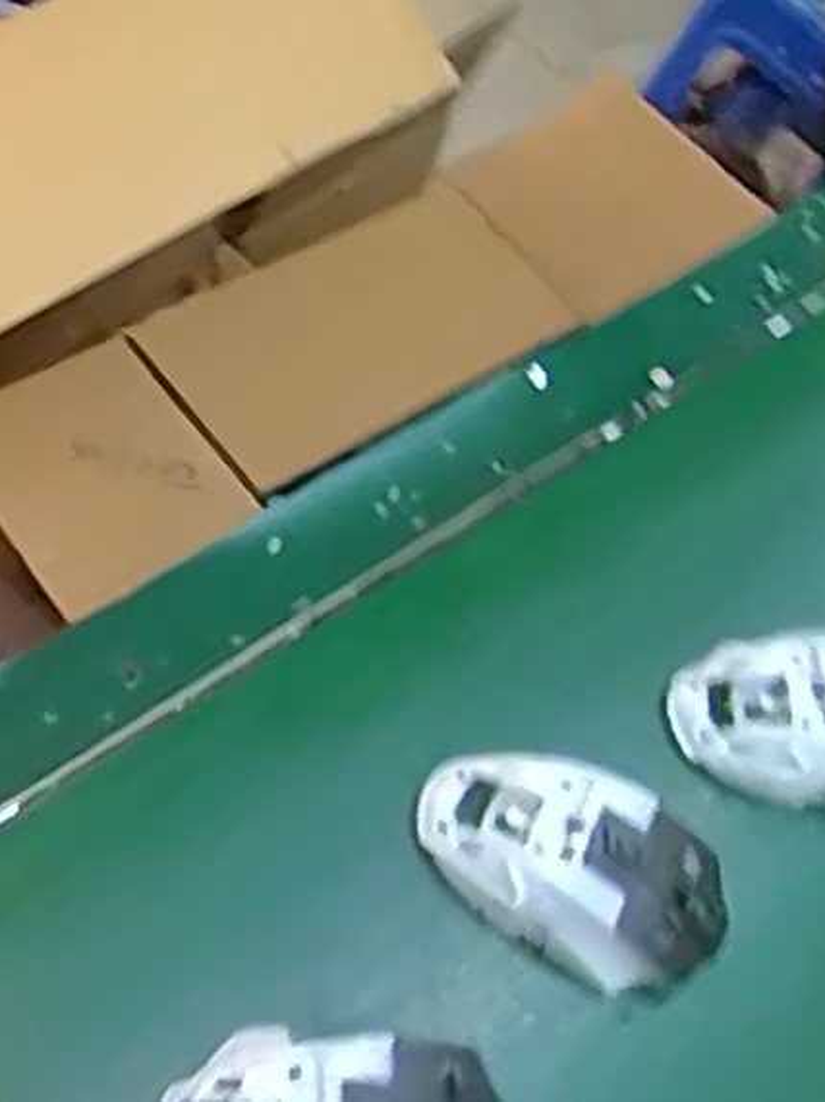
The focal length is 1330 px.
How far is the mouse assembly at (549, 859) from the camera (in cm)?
49.3
